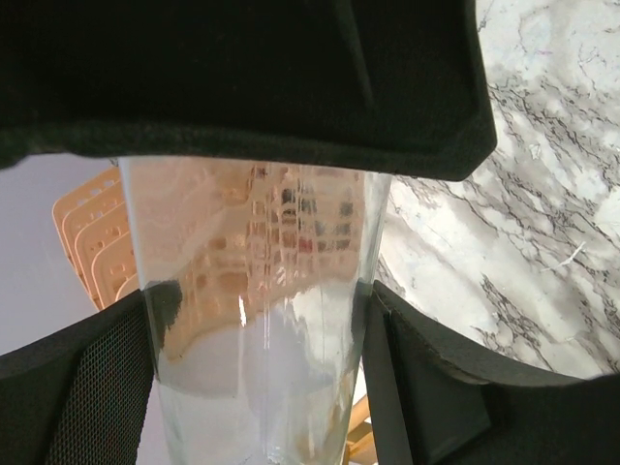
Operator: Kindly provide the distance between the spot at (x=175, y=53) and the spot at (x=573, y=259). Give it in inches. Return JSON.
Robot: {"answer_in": 13.4}
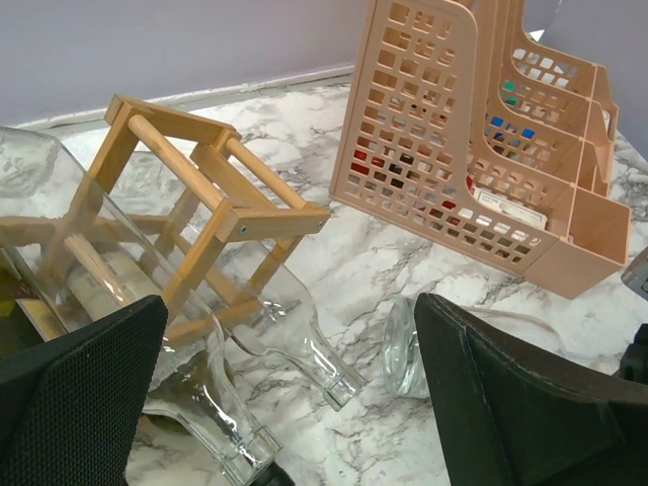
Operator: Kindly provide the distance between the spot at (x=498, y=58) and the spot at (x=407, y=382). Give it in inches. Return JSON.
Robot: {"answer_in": 14.8}
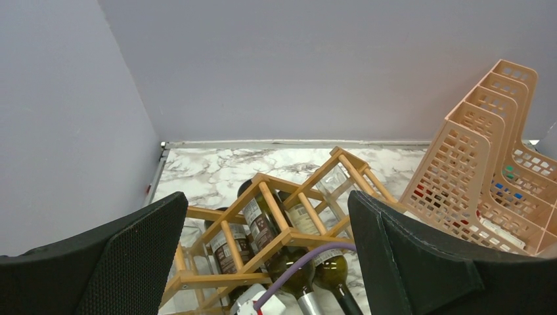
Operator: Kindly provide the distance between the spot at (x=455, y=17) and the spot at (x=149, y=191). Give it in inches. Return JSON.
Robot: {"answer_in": 34.2}
